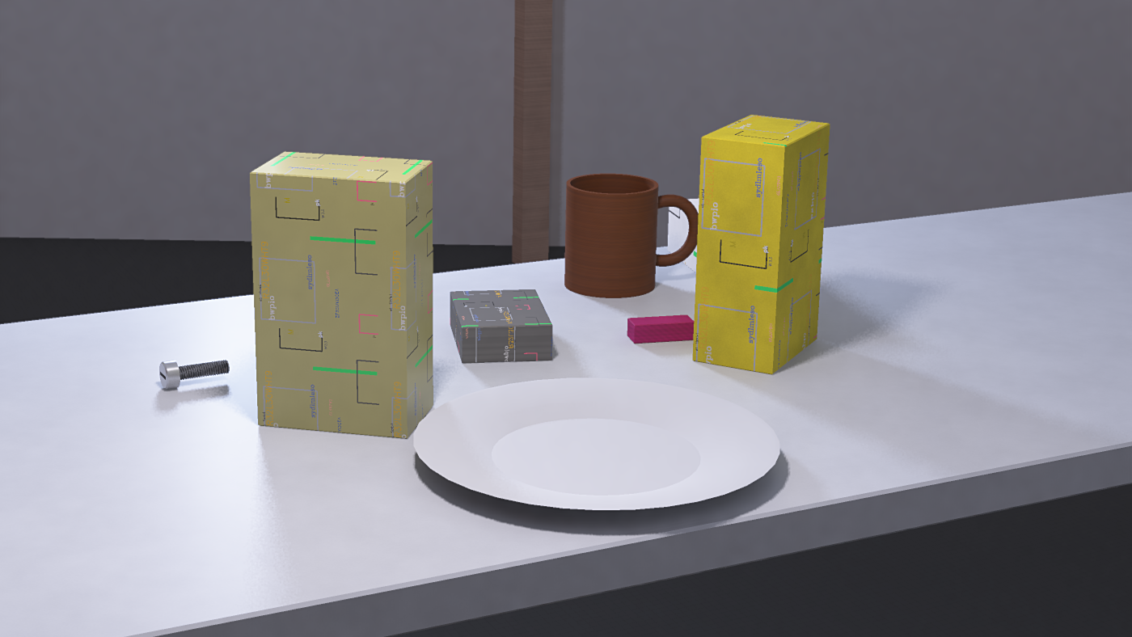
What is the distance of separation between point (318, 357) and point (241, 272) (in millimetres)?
3015

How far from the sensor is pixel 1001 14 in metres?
4.239

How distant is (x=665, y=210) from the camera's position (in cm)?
437.1

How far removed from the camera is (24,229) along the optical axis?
14.351 ft

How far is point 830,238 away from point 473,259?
262.8 cm

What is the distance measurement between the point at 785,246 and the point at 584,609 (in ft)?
4.436

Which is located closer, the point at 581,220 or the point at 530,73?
the point at 581,220

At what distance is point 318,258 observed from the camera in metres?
1.156

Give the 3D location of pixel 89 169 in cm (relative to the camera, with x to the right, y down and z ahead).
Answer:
(-110.8, -34.7, 433.3)

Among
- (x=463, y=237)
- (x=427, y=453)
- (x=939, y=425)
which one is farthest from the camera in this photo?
(x=463, y=237)

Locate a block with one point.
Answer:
[661,329]

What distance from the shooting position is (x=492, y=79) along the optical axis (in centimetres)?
427.6

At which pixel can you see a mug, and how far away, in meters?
(618, 234), 1.471 meters

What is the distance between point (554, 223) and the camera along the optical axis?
437.8 cm

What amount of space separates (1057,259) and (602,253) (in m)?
0.426

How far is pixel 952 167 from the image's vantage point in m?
4.344

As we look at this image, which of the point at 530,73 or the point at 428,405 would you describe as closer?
the point at 428,405

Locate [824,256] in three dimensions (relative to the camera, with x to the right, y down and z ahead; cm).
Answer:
(22.4, -5.4, 161.9)

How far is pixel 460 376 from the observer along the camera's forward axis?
1.299 meters
